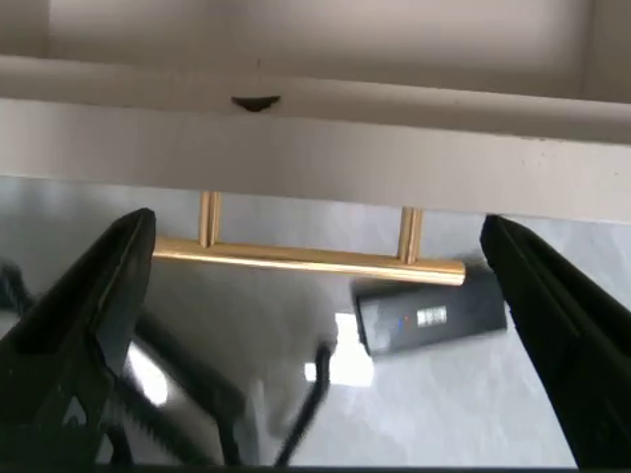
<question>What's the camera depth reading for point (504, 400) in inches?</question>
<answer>Measured from the camera, point (504, 400) is 30.1 inches away.</answer>
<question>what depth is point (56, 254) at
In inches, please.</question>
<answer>The range from the camera to point (56, 254) is 26.1 inches.</answer>
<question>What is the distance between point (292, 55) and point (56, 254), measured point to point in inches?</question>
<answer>The real-world distance between point (292, 55) and point (56, 254) is approximately 22.5 inches.</answer>
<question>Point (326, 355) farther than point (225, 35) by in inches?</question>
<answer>The distance from the camera to point (326, 355) exceeds that to point (225, 35) by 18.1 inches.</answer>
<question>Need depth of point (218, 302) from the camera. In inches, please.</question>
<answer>The camera is separated from point (218, 302) by 27.6 inches.</answer>
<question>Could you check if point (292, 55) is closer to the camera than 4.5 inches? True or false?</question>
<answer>false</answer>
